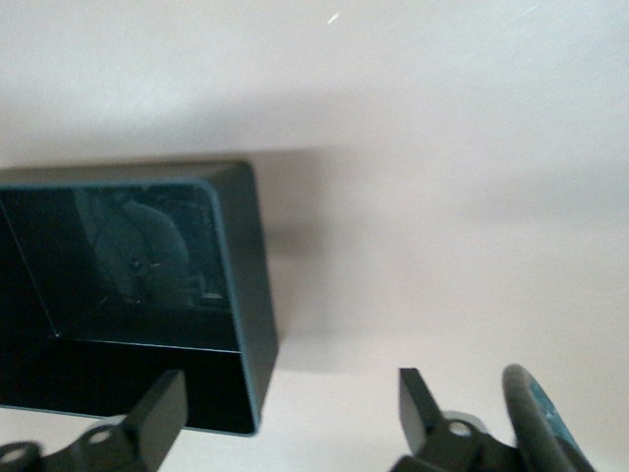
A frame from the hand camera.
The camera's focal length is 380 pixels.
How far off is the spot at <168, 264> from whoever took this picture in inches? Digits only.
15.3
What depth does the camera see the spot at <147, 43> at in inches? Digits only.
12.7
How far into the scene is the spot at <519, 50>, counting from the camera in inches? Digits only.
10.9
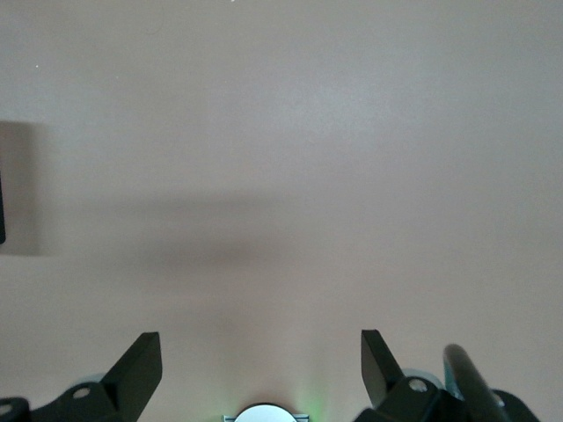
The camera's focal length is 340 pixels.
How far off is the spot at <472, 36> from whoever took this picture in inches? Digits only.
23.3
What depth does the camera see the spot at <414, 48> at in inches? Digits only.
23.4
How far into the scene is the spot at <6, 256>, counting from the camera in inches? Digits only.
26.0
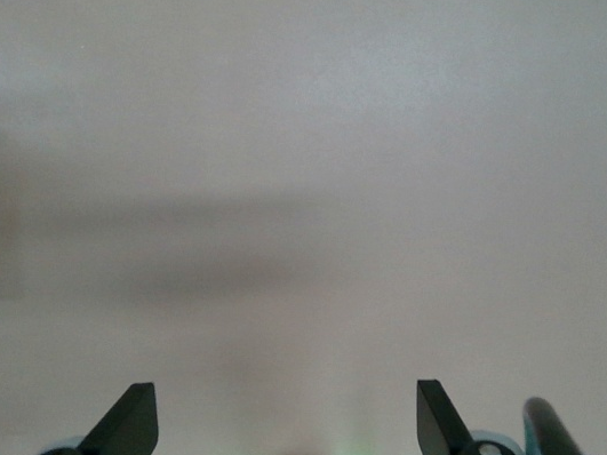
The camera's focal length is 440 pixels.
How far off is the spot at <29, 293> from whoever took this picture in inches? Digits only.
26.7
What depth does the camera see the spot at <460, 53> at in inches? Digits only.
23.0
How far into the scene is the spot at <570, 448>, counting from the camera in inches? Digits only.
5.6
